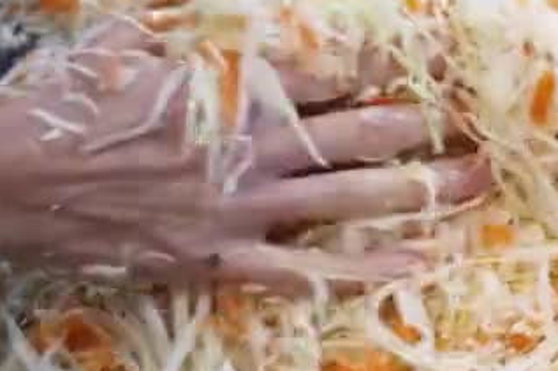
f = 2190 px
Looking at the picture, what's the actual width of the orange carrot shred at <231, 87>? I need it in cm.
0.7 centimetres
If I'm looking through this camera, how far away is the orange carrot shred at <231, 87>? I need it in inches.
27.2 inches
